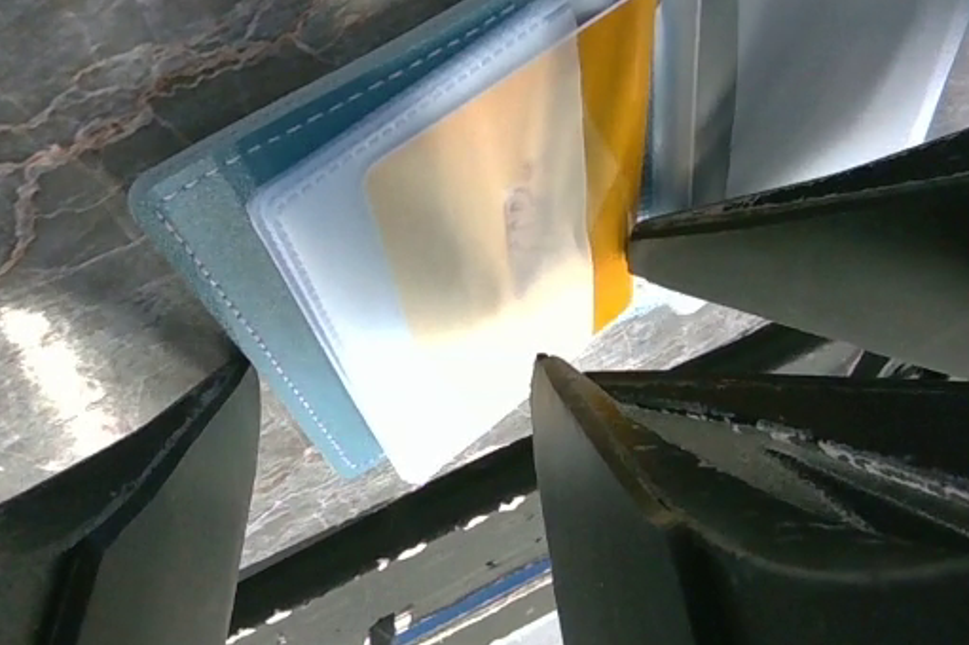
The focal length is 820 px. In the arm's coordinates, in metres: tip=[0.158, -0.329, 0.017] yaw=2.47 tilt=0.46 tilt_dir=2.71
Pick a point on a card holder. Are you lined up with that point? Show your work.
Card holder: pixel (192, 194)
Spot straight below the gripper: (392, 374)
Gap right in the picture ≈ -0.027 m
Gap up in the picture ≈ 0.046 m
Picture right, in the arm's axes = (cos(yaw), sin(yaw)) = (cos(2.47), sin(2.47)) = (-0.783, 0.622)
Picture up, in the arm's axes = (-sin(yaw), cos(yaw)) = (-0.622, -0.783)
Move = gap right × picture right + gap up × picture up = -0.027 × (-0.783, 0.622) + 0.046 × (-0.622, -0.783) = (-0.007, -0.053) m
Goal = tip + move = (0.158, -0.329) + (-0.007, -0.053) = (0.151, -0.382) m
Length of the move = √((-0.007)² + (-0.053)²) = 0.053 m
Lined up (within 0.02 m)? 0.053 ≥ 0.02, so no
